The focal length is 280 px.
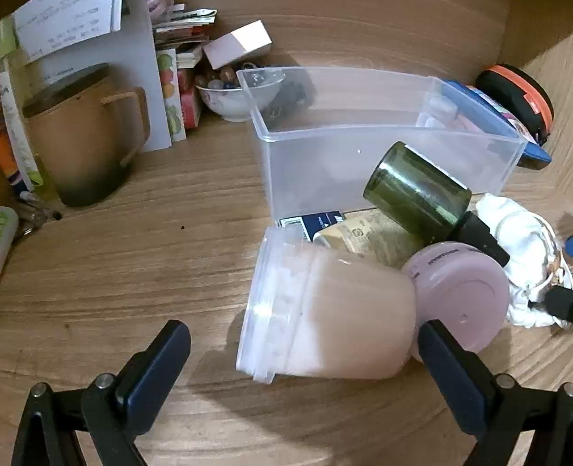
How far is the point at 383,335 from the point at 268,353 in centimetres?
4.4

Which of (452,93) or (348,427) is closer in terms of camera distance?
(348,427)

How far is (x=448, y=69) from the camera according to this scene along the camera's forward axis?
0.36 m

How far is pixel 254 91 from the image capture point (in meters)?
0.27

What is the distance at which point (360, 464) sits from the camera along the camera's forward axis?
9.4cm

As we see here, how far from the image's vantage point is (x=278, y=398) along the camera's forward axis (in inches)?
4.73

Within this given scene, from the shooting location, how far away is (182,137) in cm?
28.7

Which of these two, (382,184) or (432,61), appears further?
(432,61)

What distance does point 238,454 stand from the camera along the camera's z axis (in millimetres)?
99

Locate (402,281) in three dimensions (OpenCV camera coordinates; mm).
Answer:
(49, 20, 107)

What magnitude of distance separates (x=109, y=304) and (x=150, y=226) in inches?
2.79

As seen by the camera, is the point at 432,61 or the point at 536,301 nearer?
the point at 536,301

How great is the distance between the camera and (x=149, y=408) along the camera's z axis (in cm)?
6.4

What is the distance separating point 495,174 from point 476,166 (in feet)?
0.14

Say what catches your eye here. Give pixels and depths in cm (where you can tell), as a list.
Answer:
- tan lidded mug [86, 134]: 17.1 cm
- small bowl [238, 94]
- white drawstring pouch [515, 246]: 13.5 cm
- dark green spray bottle [421, 192]: 13.1 cm
- clear plastic bin [376, 134]
- frosted pink jar [331, 318]: 9.4 cm

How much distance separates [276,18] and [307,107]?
0.15 meters

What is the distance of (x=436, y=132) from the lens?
16.3 cm

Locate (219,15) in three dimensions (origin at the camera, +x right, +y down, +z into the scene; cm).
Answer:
(-9.3, -28.6, 27.1)
